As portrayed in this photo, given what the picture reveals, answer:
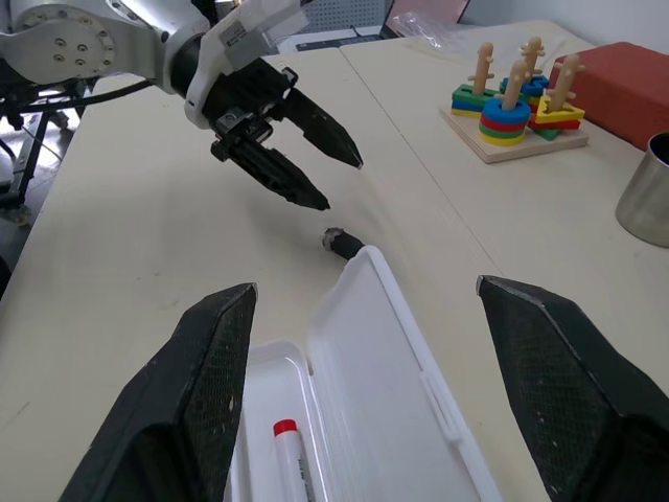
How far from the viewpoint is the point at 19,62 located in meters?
0.251

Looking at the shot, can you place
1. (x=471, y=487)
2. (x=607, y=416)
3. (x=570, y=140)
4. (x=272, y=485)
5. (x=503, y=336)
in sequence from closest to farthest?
(x=607, y=416) → (x=503, y=336) → (x=471, y=487) → (x=272, y=485) → (x=570, y=140)

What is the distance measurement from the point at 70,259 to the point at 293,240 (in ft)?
0.632

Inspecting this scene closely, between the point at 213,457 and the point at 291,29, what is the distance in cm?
22.1

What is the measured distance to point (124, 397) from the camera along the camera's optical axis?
2.40 inches

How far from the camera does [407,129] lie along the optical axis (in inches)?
19.46

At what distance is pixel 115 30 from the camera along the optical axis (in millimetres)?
253

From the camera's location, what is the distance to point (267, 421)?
244 mm

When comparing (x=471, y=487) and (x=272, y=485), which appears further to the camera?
(x=272, y=485)

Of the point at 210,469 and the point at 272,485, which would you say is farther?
the point at 272,485

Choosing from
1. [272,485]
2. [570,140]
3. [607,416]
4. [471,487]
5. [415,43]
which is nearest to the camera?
[607,416]

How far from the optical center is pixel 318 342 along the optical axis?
27.5 cm

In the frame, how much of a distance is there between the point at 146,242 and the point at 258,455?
0.218 m

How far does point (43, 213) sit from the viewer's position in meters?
0.400

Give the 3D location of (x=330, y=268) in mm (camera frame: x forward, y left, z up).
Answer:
(331, -1, -14)

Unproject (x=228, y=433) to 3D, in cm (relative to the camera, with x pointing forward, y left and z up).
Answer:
(7.7, 1.9, -3.4)

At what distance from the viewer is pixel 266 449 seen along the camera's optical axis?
23.4 centimetres

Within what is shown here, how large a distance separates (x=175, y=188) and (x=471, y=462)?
14.66 inches

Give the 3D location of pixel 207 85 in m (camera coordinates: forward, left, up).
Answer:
(0.252, 0.075, 0.102)

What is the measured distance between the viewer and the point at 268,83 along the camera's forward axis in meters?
0.273

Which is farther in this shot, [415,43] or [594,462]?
[415,43]

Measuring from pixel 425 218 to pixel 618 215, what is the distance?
17.1cm

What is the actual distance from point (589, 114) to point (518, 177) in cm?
17.0
